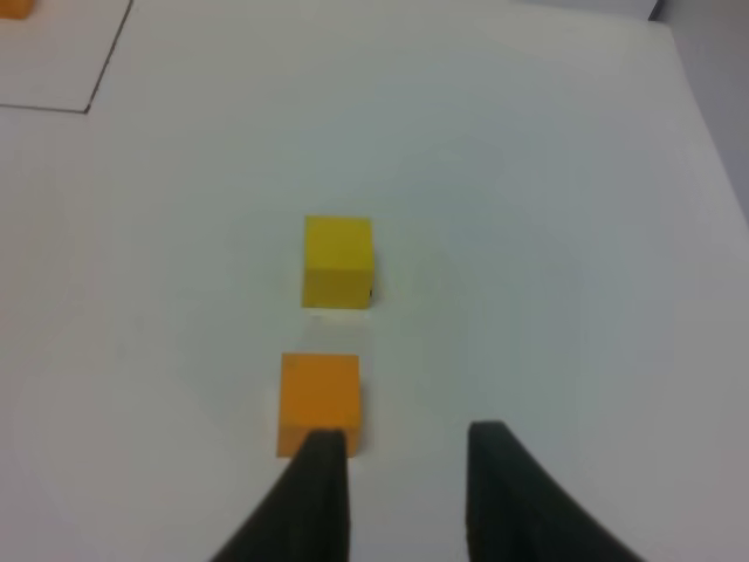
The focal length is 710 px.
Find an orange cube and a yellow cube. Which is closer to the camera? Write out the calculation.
Orange cube: at (318, 402), depth ≈ 35.2 cm
Yellow cube: at (337, 261), depth ≈ 40.4 cm
Comparison: 35.2 < 40.4
Closer to the camera: orange cube
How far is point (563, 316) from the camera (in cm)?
45.7
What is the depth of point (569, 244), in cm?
49.9
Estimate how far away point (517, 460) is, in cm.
10.2
